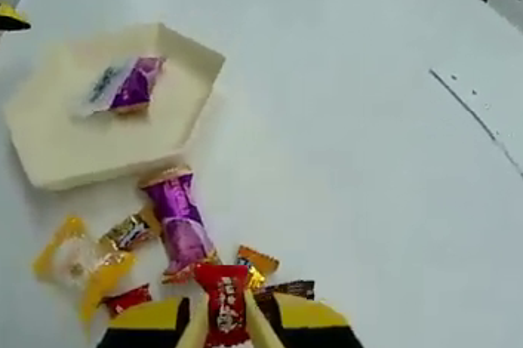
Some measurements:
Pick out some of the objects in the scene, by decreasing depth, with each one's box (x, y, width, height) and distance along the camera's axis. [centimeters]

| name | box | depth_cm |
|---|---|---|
| purple wrapped snack | [74, 56, 90, 62] | 26.8 |
| beige hexagonal tray | [4, 24, 221, 167] | 25.0 |
| purple wrapped snack | [139, 166, 79, 117] | 18.8 |
| yellow wrapped candy | [33, 215, 102, 112] | 17.0 |

